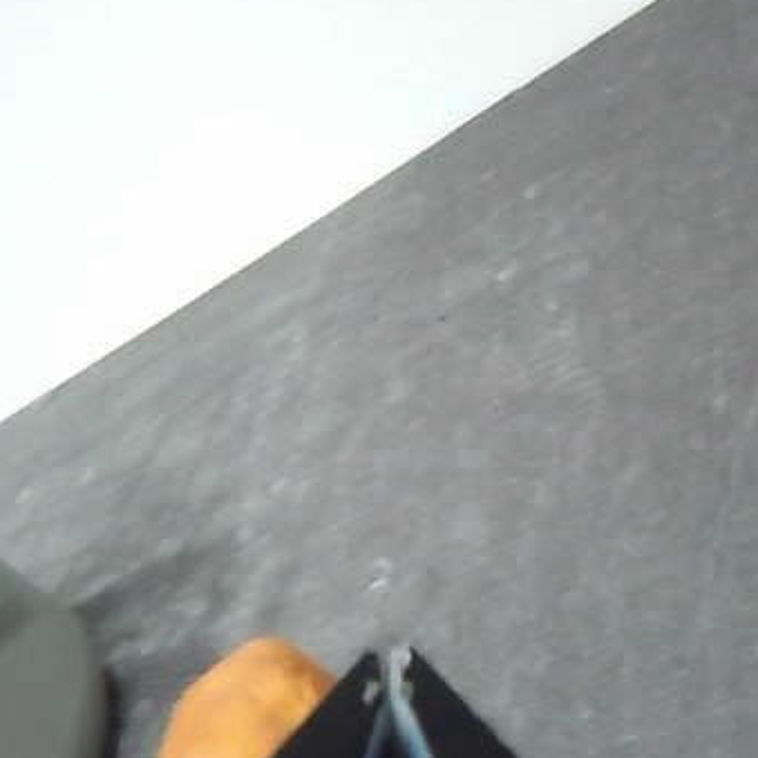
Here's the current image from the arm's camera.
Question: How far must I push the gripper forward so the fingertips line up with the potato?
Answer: 11.0 cm

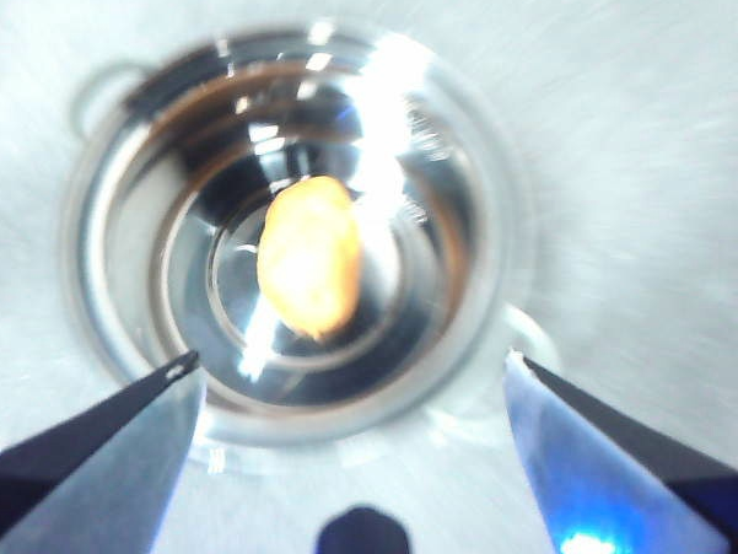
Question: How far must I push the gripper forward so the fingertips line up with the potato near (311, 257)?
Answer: 17.1 cm

